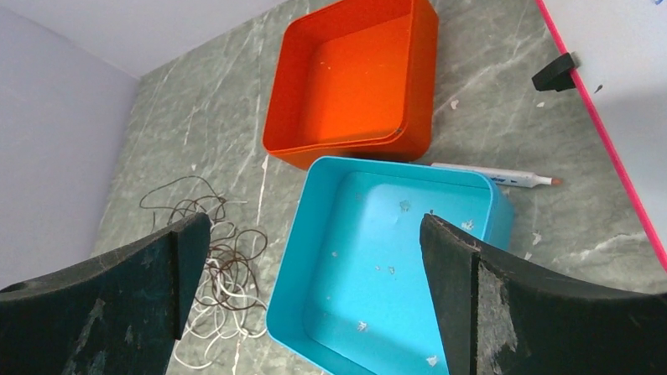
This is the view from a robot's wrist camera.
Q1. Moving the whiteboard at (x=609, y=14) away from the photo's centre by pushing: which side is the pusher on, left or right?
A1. left

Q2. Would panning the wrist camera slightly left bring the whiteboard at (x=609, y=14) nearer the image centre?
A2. no

